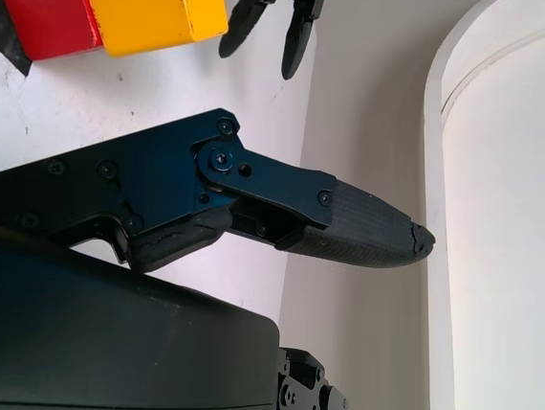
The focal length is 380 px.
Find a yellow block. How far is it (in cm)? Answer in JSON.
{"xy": [134, 24], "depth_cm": 17.6}
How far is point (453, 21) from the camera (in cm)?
102.8
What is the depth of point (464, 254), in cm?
78.1
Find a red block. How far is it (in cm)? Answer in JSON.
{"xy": [54, 27], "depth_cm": 18.4}
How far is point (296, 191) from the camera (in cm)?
9.5
